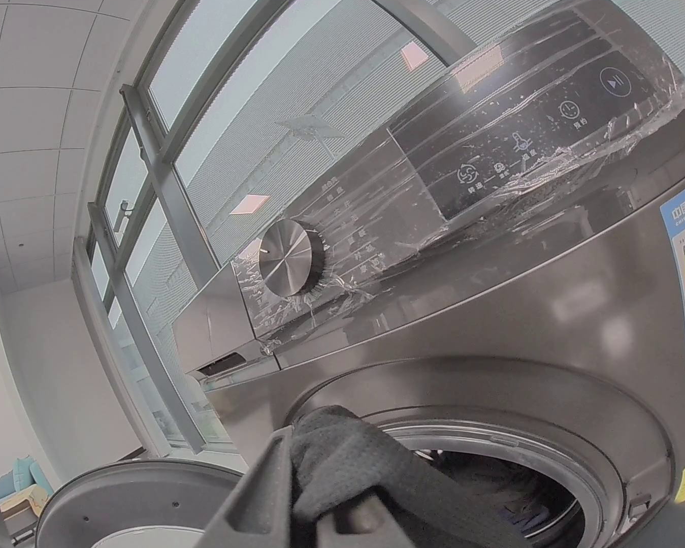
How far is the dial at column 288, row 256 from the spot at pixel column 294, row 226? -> 2.3cm.
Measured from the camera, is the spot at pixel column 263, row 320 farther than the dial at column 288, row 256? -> Yes.
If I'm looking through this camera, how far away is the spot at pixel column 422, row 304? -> 17.0cm.
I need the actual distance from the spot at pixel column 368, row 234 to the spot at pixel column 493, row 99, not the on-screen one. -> 11.2cm.
